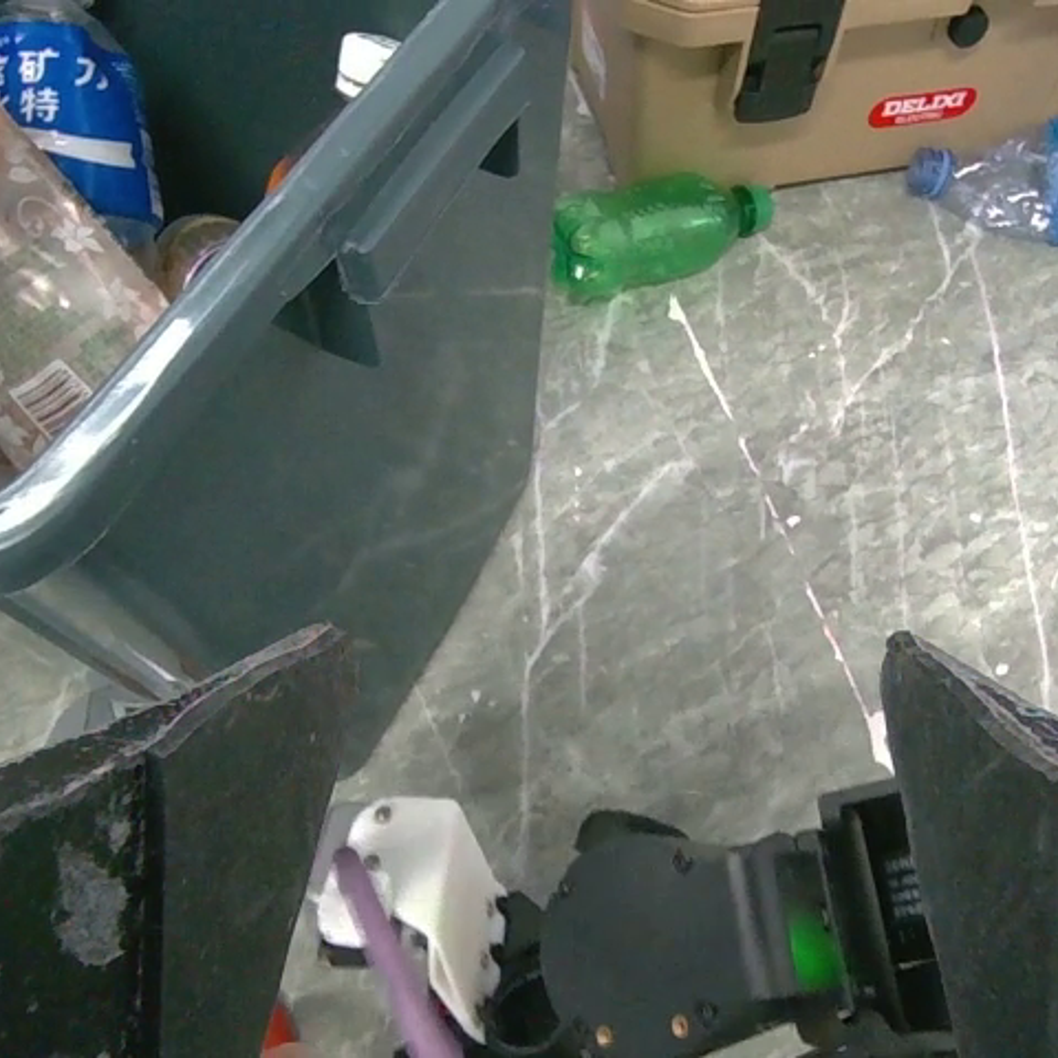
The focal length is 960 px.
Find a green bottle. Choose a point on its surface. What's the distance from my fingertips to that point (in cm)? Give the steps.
Where the fingertips would meet: pixel (615, 647), depth ~ 14.9 cm
Green bottle: pixel (640, 236), depth ~ 57.9 cm
Forward = object depth - fingertip depth = 57.9 - 14.9 = 43.0 cm
Right of the fingertips ~ -0.3 cm
Down from the fingertips ~ -19.9 cm
Total distance = sqrt(forward**2 + right**2 + down**2) = sqrt(43.0**2 + (-0.3)**2 + (-19.9)**2) = 47.4 cm
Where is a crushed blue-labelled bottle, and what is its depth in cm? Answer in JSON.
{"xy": [56, 71], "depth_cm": 35.3}
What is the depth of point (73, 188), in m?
0.336
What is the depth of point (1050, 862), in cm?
8.6
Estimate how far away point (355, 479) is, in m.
0.281
